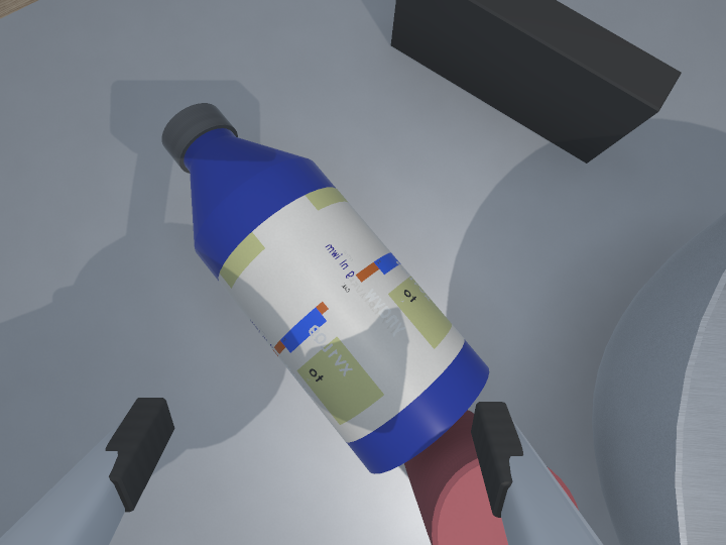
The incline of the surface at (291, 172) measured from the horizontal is 37°.
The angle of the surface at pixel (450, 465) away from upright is 0°.
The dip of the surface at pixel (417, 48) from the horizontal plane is 90°.
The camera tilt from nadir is 8°.
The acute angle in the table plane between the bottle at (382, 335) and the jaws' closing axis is 50°.
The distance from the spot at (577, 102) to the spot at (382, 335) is 142 mm.
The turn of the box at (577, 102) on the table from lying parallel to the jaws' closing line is 32°.
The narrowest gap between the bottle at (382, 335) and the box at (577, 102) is 90 mm.
